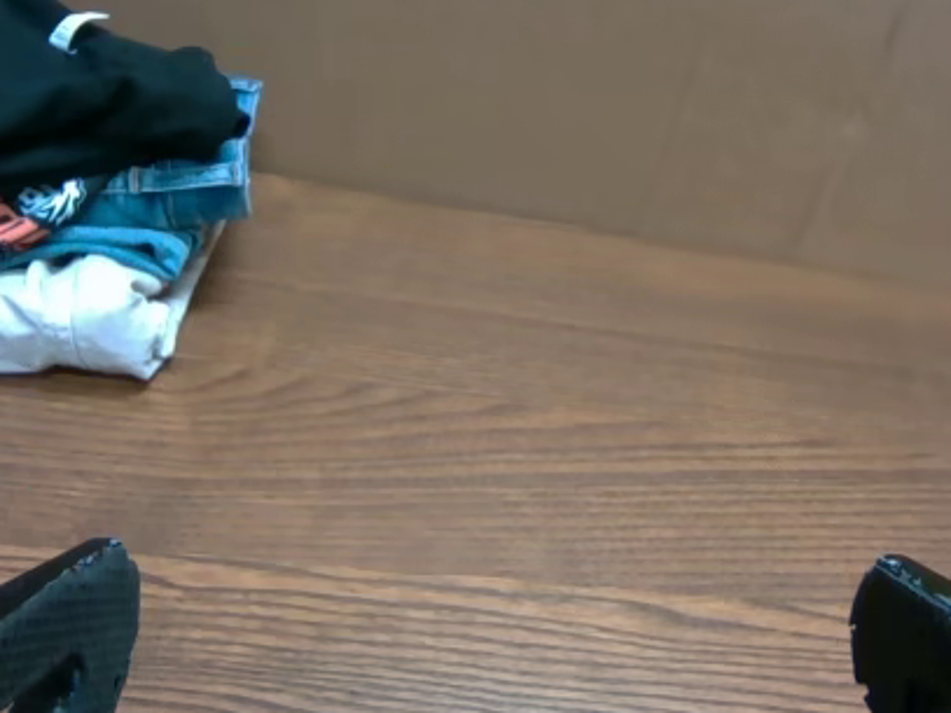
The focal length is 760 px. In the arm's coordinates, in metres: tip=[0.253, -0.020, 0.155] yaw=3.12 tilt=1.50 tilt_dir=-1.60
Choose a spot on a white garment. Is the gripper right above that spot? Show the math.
White garment: at (10, 319)
Spot straight below the gripper: below the image
Gap right in the image ~ -0.184 m
Gap up in the image ~ 0.209 m
Image right, in the arm's axes = (cos(yaw), sin(yaw)) = (cos(3.12), sin(3.12)) = (-1.000, 0.022)
Image up, in the arm's axes = (-sin(yaw), cos(yaw)) = (-0.022, -1.000)
Move = gap right * image right + gap up * image up = -0.184 * (-1.000, 0.022) + 0.209 * (-0.022, -1.000) = (0.179, -0.213) m
Target = tip + move = (0.253, -0.020) + (0.179, -0.213) = (0.432, -0.233) m
Distance to move = sqrt(0.179**2 + (-0.213)**2) = 0.278 m
Lined up (within 0.02 m)? 0.278 >= 0.02, so no
